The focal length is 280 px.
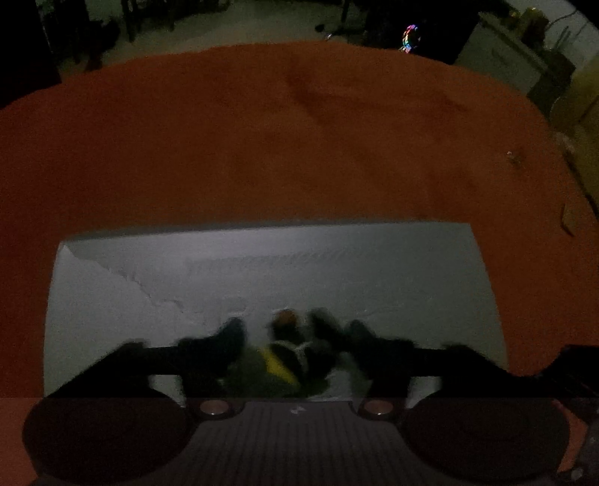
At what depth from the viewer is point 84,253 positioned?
0.161 m

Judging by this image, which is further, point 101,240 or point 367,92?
point 367,92

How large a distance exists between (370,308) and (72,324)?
20.1 cm

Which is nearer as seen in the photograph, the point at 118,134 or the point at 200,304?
the point at 200,304

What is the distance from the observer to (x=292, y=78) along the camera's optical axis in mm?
307

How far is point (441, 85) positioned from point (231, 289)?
473 millimetres

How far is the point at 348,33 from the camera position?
5.314 feet

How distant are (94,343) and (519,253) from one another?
0.397 m

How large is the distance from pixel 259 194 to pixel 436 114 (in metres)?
0.289

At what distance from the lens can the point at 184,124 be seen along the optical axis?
0.251m

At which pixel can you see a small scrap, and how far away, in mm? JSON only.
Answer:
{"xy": [514, 156], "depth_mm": 324}

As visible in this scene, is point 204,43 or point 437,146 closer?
point 437,146

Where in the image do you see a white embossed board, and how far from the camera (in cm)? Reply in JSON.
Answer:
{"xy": [337, 269], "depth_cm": 17.9}

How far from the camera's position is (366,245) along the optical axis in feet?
0.620

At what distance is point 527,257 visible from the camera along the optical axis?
0.243 meters

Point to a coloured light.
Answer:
(410,37)

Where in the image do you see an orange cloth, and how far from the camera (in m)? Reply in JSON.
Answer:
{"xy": [262, 149], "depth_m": 0.248}

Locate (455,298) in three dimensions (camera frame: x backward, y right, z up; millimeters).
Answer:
(-180, 115, -29)

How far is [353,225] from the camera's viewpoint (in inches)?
7.67

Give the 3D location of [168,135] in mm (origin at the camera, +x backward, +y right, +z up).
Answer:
(-242, -131, 125)

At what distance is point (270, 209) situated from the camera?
22.0 cm
